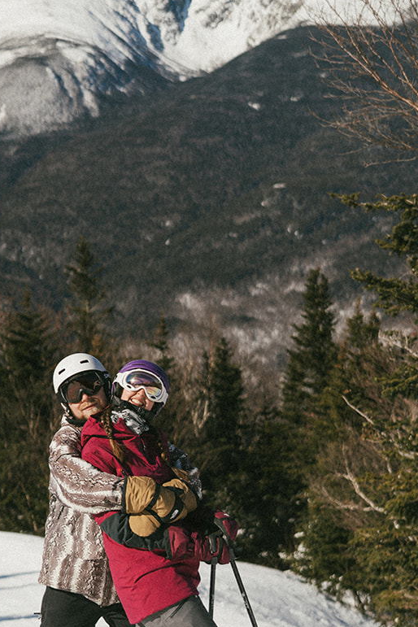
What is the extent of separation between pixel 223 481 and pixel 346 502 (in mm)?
11746

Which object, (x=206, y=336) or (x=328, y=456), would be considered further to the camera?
(x=206, y=336)

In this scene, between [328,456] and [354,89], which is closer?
[354,89]

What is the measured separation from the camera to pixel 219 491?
34.8 metres

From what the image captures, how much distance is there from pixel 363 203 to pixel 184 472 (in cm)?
848

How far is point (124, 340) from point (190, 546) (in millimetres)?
52703

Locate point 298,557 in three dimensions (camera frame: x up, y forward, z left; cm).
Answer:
(-771, 3044, -279)

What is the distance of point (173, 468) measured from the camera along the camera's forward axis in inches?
174

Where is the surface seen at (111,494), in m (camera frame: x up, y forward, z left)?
(-0.78, 4.10, 0.42)

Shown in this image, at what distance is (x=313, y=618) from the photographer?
14.0m

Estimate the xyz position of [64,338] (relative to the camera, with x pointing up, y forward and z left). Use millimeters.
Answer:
(-1077, 40222, 6151)

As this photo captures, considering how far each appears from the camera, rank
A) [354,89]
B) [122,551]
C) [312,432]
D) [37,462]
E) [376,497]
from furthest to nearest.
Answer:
[312,432]
[37,462]
[376,497]
[354,89]
[122,551]

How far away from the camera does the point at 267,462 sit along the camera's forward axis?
39960 mm

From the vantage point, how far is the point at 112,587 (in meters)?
4.70

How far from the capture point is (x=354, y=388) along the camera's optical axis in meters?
26.6

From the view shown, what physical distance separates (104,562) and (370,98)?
344 inches

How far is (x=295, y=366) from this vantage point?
4917 centimetres

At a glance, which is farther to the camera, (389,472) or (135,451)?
(389,472)

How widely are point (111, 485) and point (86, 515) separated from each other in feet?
2.06

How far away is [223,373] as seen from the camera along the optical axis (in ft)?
147

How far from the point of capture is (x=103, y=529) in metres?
4.17

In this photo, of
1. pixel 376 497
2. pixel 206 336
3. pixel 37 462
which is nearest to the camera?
pixel 376 497

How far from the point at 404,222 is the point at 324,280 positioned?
40.6m
